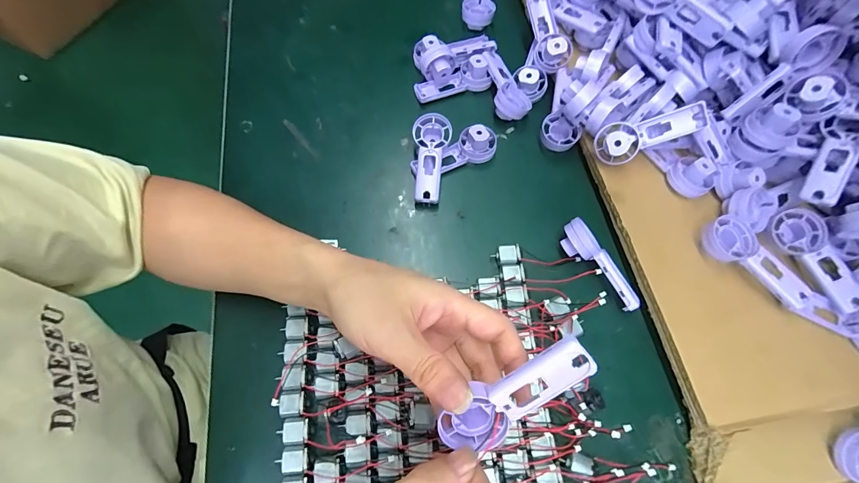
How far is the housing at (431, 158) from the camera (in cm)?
38.3
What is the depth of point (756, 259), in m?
0.309
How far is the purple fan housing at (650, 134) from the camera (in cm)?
35.0
